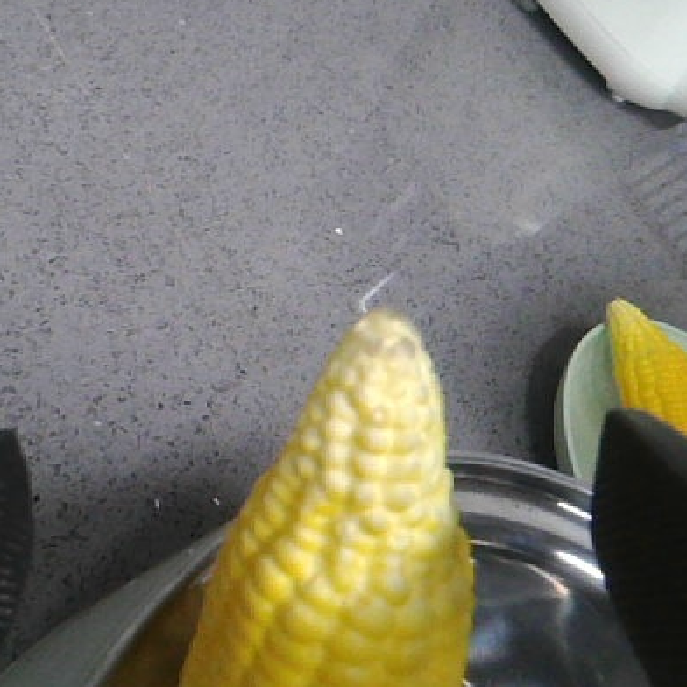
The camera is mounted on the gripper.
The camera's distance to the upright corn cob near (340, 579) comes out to 3.2in.
